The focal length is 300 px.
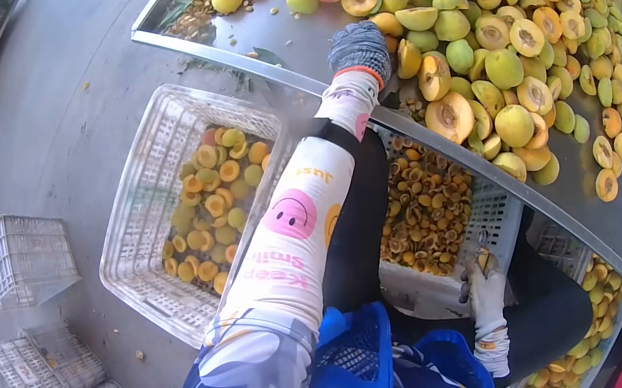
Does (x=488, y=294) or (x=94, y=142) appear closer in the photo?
(x=488, y=294)

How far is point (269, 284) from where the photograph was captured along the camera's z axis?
0.21 meters

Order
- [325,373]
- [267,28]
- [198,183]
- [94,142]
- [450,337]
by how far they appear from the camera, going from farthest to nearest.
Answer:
[94,142] → [198,183] → [267,28] → [450,337] → [325,373]

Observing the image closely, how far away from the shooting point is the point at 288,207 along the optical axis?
0.25 m

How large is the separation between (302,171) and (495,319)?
1.151 ft

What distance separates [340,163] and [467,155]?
196 mm

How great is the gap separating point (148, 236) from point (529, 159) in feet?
2.99

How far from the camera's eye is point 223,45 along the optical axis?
1.505ft

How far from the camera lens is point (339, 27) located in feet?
1.51

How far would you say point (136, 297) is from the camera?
59.9cm

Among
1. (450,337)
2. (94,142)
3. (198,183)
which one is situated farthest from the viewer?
(94,142)

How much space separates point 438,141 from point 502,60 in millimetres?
163

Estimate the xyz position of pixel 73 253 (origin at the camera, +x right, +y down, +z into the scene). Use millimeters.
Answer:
(-986, 256, 921)

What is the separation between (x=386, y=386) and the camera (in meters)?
0.22

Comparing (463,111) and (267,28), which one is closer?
(463,111)

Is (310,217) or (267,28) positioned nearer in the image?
(310,217)

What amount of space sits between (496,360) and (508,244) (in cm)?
27.4

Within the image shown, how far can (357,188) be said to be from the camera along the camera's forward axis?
0.40 metres

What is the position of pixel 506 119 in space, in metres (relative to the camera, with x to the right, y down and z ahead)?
(0.271, -0.101, 0.332)

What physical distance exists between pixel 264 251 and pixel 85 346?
49.82 inches

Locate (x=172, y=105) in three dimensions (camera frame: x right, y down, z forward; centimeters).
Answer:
(-35.3, -23.0, 67.6)

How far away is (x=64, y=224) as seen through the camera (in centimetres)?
92.2

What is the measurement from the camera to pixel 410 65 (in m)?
0.38
